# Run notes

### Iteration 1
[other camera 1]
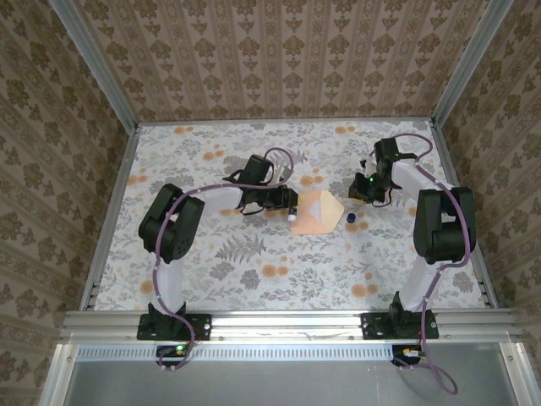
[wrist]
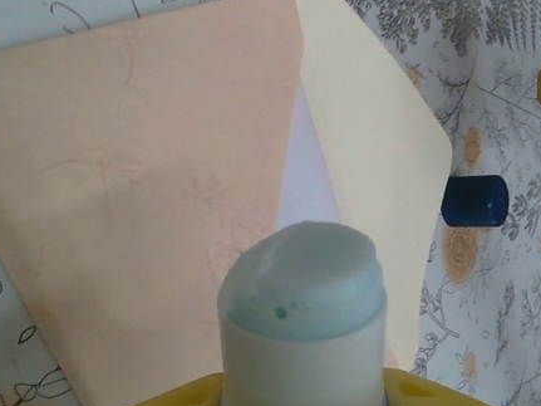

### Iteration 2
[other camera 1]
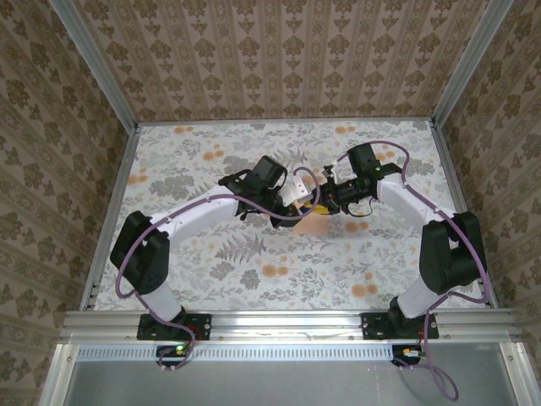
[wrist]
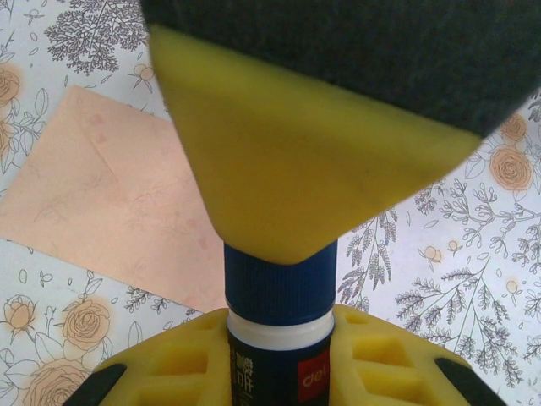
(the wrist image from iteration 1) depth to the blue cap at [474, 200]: 22 cm
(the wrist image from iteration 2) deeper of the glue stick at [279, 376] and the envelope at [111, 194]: The envelope
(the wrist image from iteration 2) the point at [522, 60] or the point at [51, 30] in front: The point at [522, 60]
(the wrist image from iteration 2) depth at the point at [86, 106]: 23 cm
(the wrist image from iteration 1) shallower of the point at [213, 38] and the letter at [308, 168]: The point at [213, 38]
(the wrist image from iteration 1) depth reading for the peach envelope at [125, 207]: 12 cm
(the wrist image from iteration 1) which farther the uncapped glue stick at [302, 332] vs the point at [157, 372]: The point at [157, 372]
